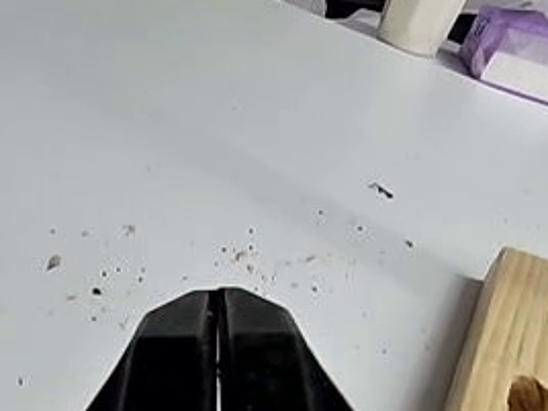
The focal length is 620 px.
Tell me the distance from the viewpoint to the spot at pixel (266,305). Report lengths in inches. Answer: ~3.4 in.
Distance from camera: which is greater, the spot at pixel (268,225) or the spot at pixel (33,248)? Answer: The spot at pixel (268,225).
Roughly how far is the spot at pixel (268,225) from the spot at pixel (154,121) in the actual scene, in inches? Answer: ~3.2 in.
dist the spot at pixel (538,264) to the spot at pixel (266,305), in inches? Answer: ~6.9 in.
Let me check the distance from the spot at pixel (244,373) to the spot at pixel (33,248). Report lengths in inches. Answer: ~4.9 in.
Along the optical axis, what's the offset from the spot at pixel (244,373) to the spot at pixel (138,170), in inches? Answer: ~6.4 in.
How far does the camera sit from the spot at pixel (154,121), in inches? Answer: ~10.7 in.
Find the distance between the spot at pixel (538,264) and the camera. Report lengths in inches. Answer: ~9.2 in.
